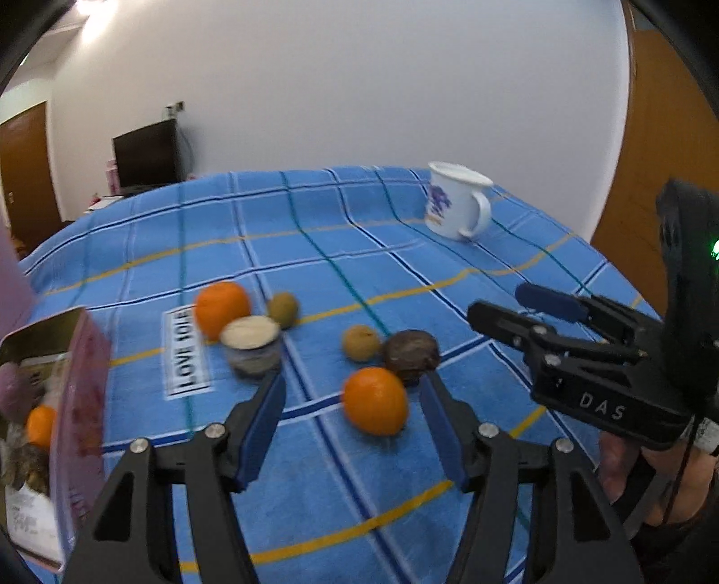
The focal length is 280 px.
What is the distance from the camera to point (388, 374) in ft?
0.495

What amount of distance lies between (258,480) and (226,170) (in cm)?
171.1

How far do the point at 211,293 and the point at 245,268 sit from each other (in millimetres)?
84

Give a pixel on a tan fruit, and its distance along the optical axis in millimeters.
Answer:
(361, 342), 184 millimeters

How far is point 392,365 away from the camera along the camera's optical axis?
0.173 metres

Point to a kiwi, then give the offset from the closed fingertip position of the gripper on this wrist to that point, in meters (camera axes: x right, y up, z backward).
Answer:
(282, 309), offset (-0.052, 0.033, -0.073)

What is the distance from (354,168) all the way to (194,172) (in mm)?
1575

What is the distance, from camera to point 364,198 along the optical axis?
15.61 inches

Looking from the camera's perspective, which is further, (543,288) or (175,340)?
(175,340)

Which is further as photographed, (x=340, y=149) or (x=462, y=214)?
(x=340, y=149)

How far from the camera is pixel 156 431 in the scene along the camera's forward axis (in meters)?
0.128

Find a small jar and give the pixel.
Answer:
[251,345]

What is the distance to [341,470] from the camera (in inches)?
5.13

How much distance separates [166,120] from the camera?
1.088 metres

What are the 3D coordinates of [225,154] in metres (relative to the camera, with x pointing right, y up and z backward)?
(-0.742, 0.899, -1.316)

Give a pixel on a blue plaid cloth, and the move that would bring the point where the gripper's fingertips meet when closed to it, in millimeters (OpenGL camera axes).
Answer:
[361, 252], offset (11, 97, -179)

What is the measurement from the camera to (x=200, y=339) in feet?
0.626

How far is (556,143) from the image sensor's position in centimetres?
82.5

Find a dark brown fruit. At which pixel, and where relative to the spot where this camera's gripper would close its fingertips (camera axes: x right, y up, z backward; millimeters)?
(410,354), offset (38, 4, -42)

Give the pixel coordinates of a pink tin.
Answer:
(45, 404)

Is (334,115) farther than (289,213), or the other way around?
(334,115)

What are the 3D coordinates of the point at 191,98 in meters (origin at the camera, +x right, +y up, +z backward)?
(-0.979, 1.277, -1.095)
